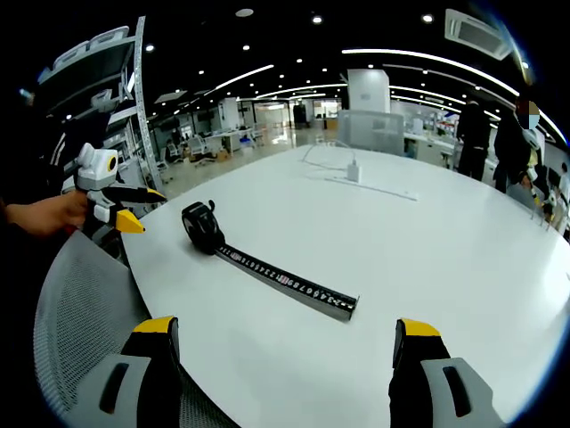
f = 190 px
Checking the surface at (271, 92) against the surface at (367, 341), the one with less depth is the surface at (367, 341).
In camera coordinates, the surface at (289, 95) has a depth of 4.793 metres.
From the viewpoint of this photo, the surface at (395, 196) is 0.459 metres away.
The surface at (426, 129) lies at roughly 3.468 metres from the camera.
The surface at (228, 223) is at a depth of 0.409 metres.
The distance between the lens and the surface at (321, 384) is 0.138 metres.
